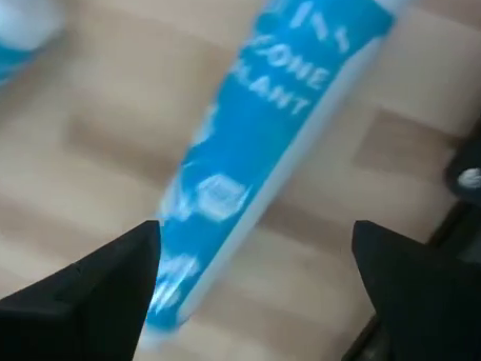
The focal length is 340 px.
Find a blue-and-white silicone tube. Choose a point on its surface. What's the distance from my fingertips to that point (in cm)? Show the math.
Where the fingertips would meet: at (257, 231), depth ≈ 10.9 cm
Blue-and-white silicone tube: at (324, 22), depth ≈ 11.7 cm
Ahead = object depth - fingertip depth = 11.7 - 10.9 = 0.8 cm
Right of the fingertips ≈ 2.4 cm
Down from the fingertips ≈ -7.0 cm
Total distance = √(ahead² + right² + down²) = √(0.8² + 2.4² + (-7.0)²) = 7.4 cm
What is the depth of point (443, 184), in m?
0.171
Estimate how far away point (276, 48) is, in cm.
12.4
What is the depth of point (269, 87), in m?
0.129
